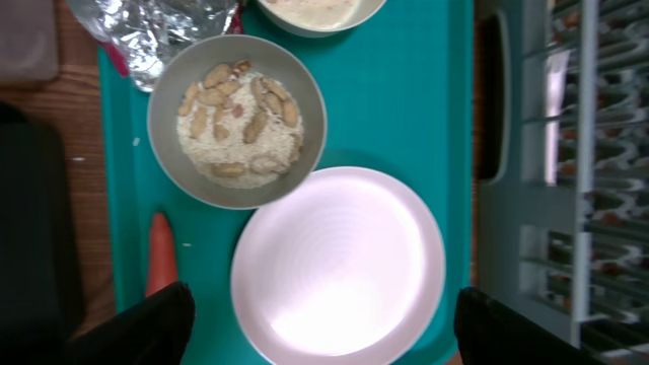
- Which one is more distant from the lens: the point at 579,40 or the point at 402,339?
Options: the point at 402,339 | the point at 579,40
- the point at 402,339
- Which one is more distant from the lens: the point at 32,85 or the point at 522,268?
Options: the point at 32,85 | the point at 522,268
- the point at 522,268
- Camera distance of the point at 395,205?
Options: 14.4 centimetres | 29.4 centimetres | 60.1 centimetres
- 29.4 centimetres
